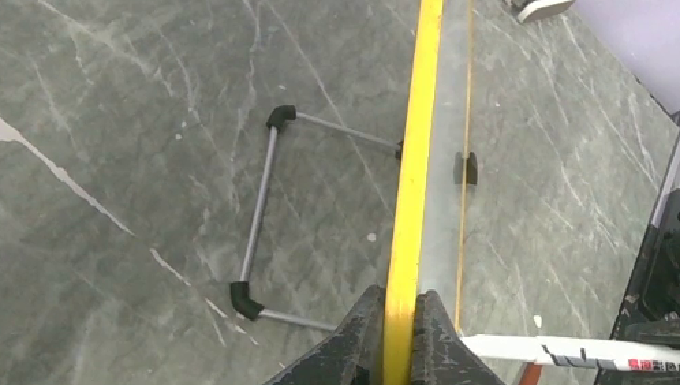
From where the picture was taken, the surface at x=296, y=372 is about 9.2 centimeters away.
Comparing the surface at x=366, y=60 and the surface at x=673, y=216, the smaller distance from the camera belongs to the surface at x=366, y=60.
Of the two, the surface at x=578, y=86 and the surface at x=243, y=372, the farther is the surface at x=578, y=86.
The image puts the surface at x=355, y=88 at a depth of 49.0 centimeters.
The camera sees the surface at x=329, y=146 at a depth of 45.0 centimeters.
